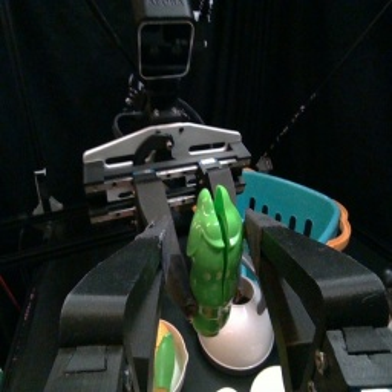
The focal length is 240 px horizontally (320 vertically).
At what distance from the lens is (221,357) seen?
32.0cm

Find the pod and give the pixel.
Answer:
(216, 247)

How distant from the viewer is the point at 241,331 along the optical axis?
317 mm

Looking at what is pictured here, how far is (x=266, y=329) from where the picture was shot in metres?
0.326
